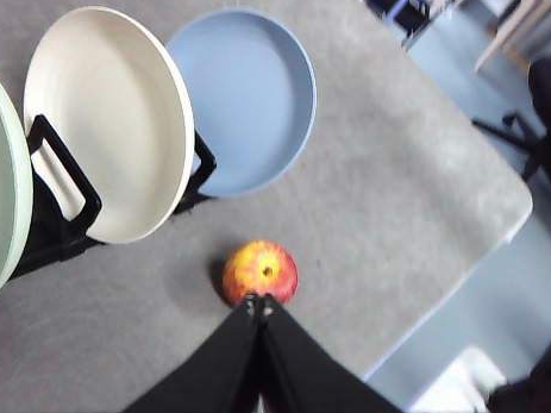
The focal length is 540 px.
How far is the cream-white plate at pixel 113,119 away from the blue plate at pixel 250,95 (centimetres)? 16
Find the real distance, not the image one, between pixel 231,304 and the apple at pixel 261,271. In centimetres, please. 6
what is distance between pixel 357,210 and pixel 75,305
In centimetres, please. 38
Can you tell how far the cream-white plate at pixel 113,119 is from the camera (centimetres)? 46
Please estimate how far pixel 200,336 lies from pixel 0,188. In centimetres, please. 23
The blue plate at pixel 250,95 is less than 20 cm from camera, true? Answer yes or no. No.
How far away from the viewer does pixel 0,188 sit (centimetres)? 37
